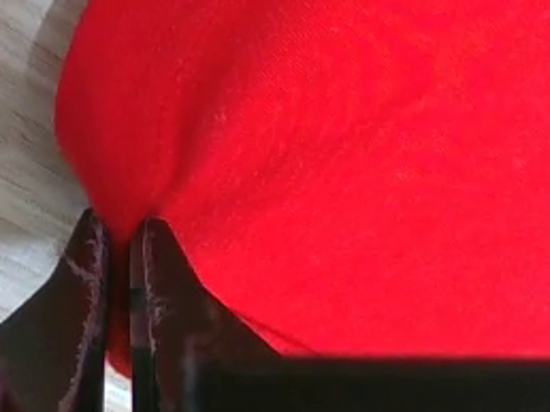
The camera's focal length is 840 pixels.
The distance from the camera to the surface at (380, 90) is 16 cm.
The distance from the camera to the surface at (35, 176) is 14 cm.
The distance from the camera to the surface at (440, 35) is 16 cm.
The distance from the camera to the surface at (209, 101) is 15 cm.
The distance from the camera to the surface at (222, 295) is 17 cm.
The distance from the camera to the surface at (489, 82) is 18 cm.
